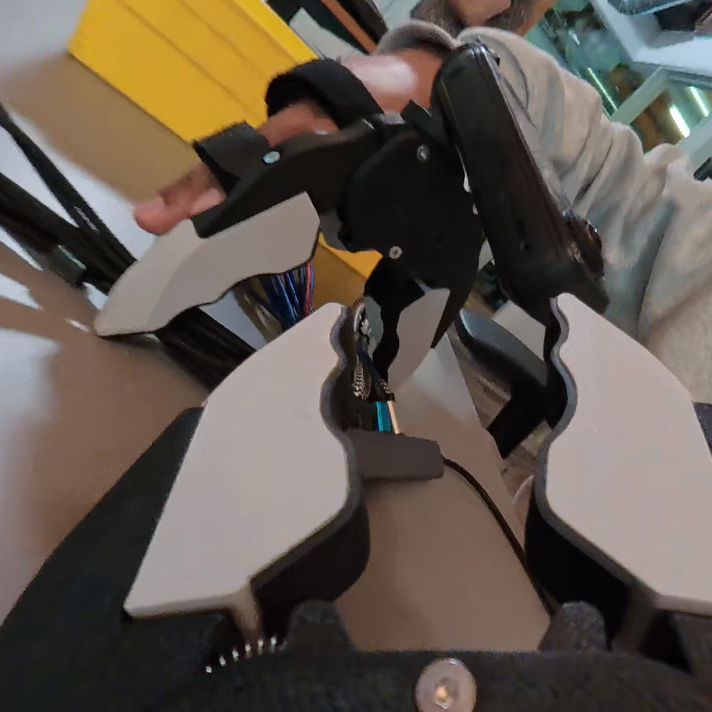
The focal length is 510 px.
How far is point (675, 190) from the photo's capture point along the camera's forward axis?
0.39 m

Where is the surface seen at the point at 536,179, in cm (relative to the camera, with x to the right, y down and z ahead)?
(5.8, -5.6, 15.1)

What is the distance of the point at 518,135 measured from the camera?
15.9cm

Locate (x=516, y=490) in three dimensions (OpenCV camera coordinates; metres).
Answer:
(0.159, 0.128, 0.472)

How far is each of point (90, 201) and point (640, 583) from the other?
28.4cm

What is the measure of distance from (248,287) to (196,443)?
0.742 ft

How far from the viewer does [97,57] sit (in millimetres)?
377

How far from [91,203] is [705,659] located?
0.961ft

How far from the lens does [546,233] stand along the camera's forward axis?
142 mm

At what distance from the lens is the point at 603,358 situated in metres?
0.10

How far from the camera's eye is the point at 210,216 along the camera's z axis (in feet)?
0.61

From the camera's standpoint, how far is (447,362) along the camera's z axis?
1.571 feet

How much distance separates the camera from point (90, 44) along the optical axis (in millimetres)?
372

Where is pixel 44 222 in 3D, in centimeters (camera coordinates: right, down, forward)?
(-10.9, -5.0, 21.2)

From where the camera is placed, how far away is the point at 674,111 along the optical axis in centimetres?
364.9
